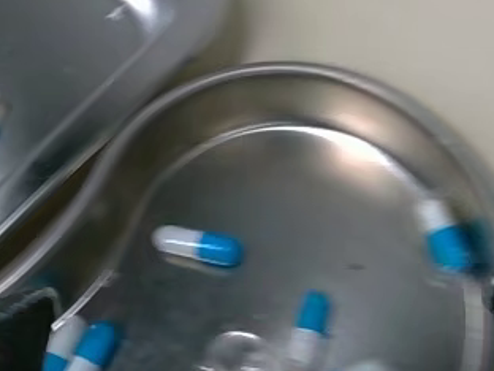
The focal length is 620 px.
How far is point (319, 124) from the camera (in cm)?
16.4
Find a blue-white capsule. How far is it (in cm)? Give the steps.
Position in the image: (209, 248)
Endpoints: (152, 237), (242, 255)
Span in the image = √((242 − 152)² + (255 − 237)²) = 92 px
Real span ≈ 2.5 cm
Distance from the camera = focal length × real span ÷ span in the image = 620 × 2.5 ÷ 92 = 16.8 cm
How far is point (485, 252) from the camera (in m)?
0.145
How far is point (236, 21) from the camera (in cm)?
19.0
